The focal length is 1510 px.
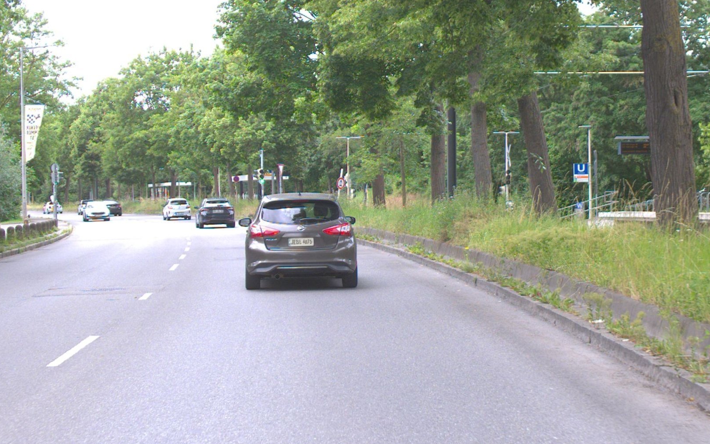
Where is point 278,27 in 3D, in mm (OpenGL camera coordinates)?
(-2935, 7377, -57735)

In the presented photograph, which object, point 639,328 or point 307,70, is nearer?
point 639,328

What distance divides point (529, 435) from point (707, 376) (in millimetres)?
2315

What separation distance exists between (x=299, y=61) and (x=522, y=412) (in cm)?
4823

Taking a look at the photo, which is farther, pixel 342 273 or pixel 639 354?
pixel 342 273

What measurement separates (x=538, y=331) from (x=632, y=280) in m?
1.19

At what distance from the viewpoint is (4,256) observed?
128ft

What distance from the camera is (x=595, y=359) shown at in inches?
551

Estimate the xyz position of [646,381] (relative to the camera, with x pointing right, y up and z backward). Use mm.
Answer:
(2367, -1287, -12310)

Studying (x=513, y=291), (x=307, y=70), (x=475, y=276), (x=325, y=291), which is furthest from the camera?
(x=307, y=70)

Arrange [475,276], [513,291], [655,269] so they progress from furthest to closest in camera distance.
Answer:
1. [475,276]
2. [513,291]
3. [655,269]

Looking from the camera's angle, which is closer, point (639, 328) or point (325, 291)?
point (639, 328)

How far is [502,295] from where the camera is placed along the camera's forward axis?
22171 millimetres

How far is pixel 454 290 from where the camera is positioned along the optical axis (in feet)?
77.0

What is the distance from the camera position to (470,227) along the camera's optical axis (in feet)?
98.5

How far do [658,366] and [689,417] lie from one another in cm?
189

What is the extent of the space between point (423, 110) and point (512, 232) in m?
27.1

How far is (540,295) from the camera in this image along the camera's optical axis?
19523 millimetres

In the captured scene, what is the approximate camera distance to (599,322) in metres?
15.9

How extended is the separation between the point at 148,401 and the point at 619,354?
486 centimetres

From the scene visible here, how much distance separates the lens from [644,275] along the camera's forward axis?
15616 mm

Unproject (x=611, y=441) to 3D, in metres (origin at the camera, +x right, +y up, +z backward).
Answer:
(1.60, -1.36, -9.43)

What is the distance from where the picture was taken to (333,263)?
2264 centimetres
